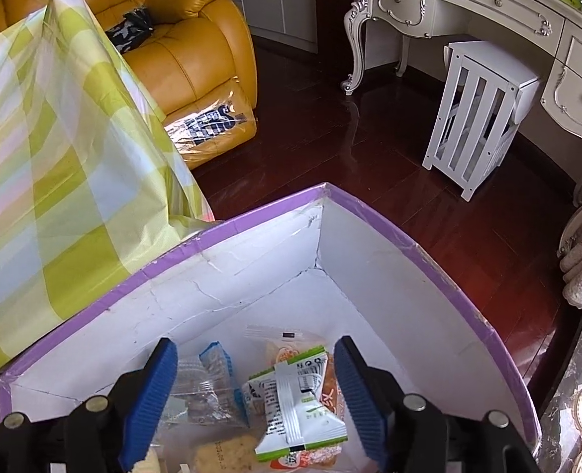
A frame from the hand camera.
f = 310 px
Query: What depth does the camera see the yellow armchair @ column 178, row 40 at, in centimeters? Return JSON.
Result: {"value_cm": 77.0}
Query: Could you estimate how far the point at column 254, row 441 is from the camera, in centimeters? Return JSON.
Result: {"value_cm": 20.1}
Query: How much further from the camera does the point at column 332, row 277 appear to be than the point at column 211, row 468, in centimeters? Return JSON.
Result: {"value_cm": 11.2}
Query: In terms of distance from the camera, does the green-and-white snack packet @ column 298, row 408 exceed the checked green-and-yellow cloth @ column 9, row 179? Return JSON.
Result: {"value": false}
Query: i need the depth for the point at column 113, row 364
Give it in centimeters. Return JSON.
Result: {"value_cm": 21.7}
Query: In three-dimensional space, how far apart are the checked green-and-yellow cloth @ column 9, row 179 and the green-and-white snack packet @ column 298, row 408, in centimeters? Return JSON.
Result: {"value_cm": 34.6}
Query: which one closer to camera, the point at column 390, row 335 or the point at column 97, row 229? Return JSON.
Result: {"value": "point at column 97, row 229"}
